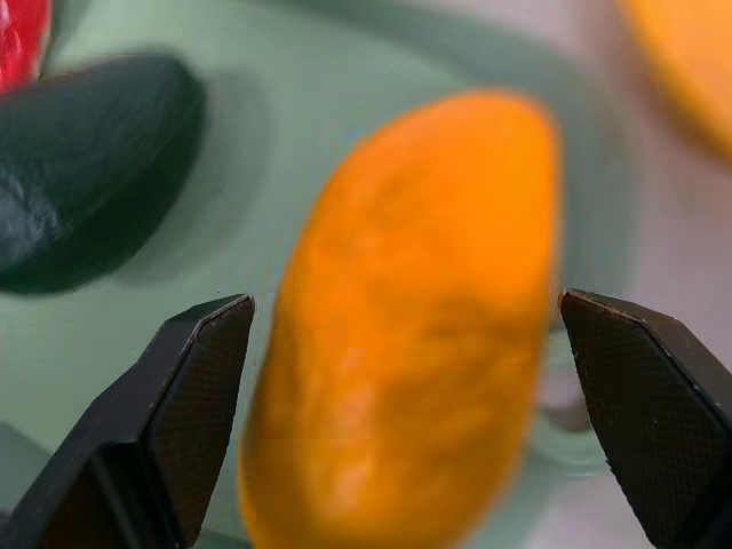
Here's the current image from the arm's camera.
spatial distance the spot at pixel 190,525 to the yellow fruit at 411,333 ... 4.5 centimeters
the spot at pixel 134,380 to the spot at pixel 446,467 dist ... 5.1 centimeters
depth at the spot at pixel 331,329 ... 8.1 centimeters
